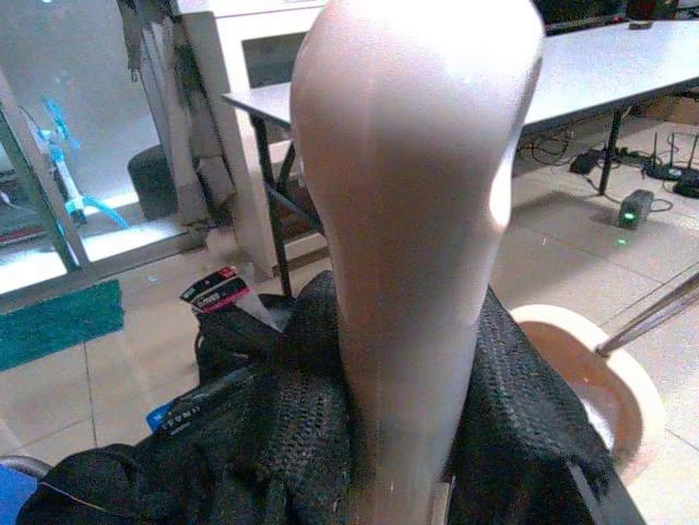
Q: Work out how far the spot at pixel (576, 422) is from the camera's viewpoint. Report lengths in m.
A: 0.056 m.
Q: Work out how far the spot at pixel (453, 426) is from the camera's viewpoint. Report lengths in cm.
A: 6.4 cm.
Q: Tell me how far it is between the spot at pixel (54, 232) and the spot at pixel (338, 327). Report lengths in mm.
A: 1683 mm.
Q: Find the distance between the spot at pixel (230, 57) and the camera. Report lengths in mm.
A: 1138 mm.
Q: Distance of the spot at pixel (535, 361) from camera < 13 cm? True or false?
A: True.
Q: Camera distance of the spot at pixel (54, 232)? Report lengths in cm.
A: 144.2 cm.
